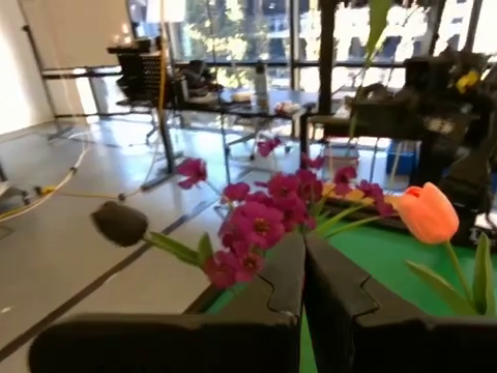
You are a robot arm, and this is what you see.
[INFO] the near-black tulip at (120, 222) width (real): 5cm
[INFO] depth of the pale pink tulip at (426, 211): 24cm
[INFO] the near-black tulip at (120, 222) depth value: 29cm
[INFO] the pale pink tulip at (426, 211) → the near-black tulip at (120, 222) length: 25cm
